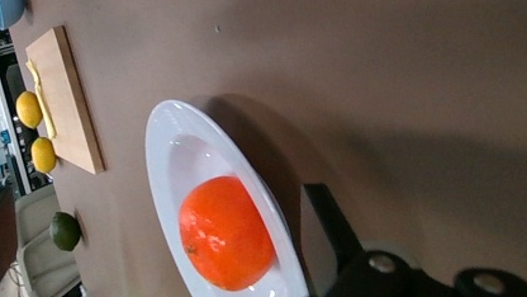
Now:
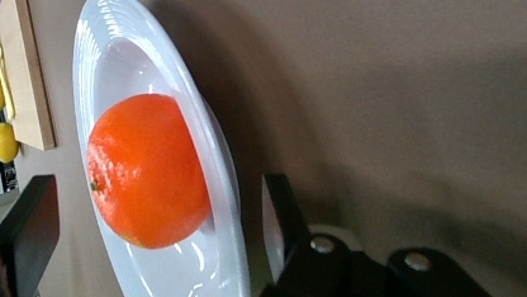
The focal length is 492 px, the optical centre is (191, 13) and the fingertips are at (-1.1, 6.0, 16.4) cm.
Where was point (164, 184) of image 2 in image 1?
[242, 249]
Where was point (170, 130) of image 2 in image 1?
[244, 209]
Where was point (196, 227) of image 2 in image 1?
[265, 274]
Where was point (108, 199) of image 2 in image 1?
[200, 259]
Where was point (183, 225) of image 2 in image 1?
[255, 273]
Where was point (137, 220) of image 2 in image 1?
[222, 272]
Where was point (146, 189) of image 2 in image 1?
[230, 253]
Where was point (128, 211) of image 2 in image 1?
[216, 267]
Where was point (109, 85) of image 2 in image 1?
[178, 162]
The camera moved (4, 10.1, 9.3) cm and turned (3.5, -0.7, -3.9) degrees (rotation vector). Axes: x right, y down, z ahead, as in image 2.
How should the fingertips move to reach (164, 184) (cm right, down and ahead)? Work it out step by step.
Same point in image 1: (242, 249)
Lens distortion: small
Corrected for the turn = (242, 249) rotated by (-3.5, 0.7, 3.9) degrees = (232, 291)
Parallax in y = 291 - 184 = 107 px
Pixels from centre = 291 - 13 = 278 px
Depth = (focal length · move down - pixels from centre · move ahead) / parallax = (492 · 10.1 - 278 · 9.3) / 107 = (4969.2 - 2585.4) / 107 = 2383.8 / 107 = 22.3 cm
Right of the camera = (x - centre x) · depth / focal length = (164 - 191) · 22.3 / 492 = -1.2 cm
Down from the camera = (y - centre y) · depth / focal length = (184 - 13) · 22.3 / 492 = 7.8 cm
From the fingertips = (right, down, depth) - fingertips = (-1.2, 7.8, 22.3) - (-1.1, 6.0, 16.4) = (-0.1, 1.8, 5.9) cm
Between the fingers? no
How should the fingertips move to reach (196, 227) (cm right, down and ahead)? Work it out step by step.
Same point in image 1: (265, 274)
Lens distortion: small
Corrected for the turn = (265, 274) rotated by (-3.5, 0.7, 3.9) degrees = (254, 319)
Parallax in y = 319 - 227 = 92 px
Pixels from centre = 319 - 13 = 306 px
Depth = (focal length · move down - pixels from centre · move ahead) / parallax = (492 · 10.1 - 306 · 9.3) / 92 = (4969.2 - 2845.8) / 92 = 2123.4 / 92 = 23.1 cm
Right of the camera = (x - centre x) · depth / focal length = (196 - 191) · 23.1 / 492 = 0.2 cm
Down from the camera = (y - centre y) · depth / focal length = (227 - 13) · 23.1 / 492 = 10.0 cm
From the fingertips = (right, down, depth) - fingertips = (0.2, 10.0, 23.1) - (-1.1, 6.0, 16.4) = (1.3, 4.0, 6.7) cm
Between the fingers? no
